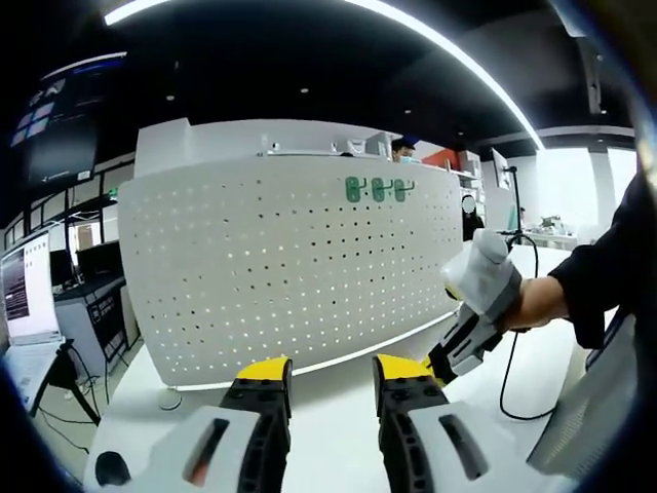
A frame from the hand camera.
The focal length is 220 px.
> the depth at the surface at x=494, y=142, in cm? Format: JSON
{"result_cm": 321.8}
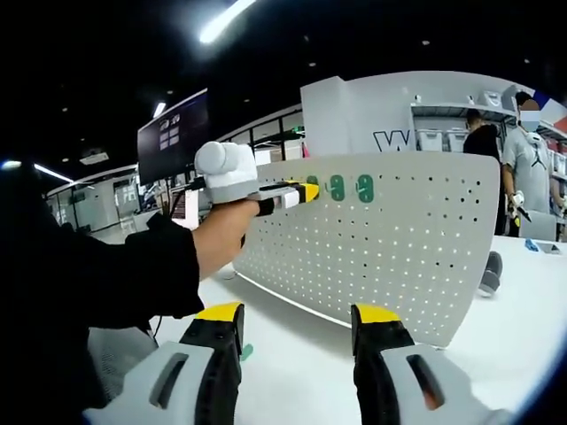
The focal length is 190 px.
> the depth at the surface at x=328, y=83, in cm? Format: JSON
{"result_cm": 243.2}
